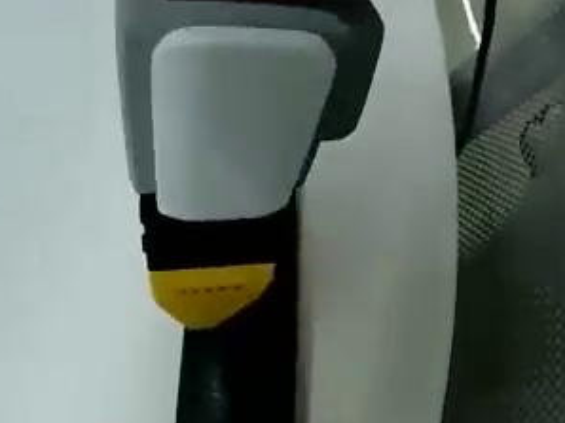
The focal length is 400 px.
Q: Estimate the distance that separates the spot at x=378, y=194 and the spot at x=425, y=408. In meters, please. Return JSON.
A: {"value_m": 0.093}
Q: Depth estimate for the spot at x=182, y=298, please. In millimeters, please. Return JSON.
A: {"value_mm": 85}
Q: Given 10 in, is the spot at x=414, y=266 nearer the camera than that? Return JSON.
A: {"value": true}
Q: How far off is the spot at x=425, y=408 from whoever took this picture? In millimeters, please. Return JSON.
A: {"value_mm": 132}
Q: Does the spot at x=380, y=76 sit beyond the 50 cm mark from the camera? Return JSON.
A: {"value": false}
